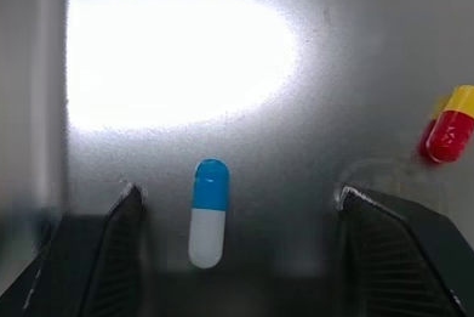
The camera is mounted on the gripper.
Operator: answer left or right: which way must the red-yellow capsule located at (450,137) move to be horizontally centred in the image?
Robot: Left.
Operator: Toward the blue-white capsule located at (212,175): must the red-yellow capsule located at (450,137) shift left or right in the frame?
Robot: Left.
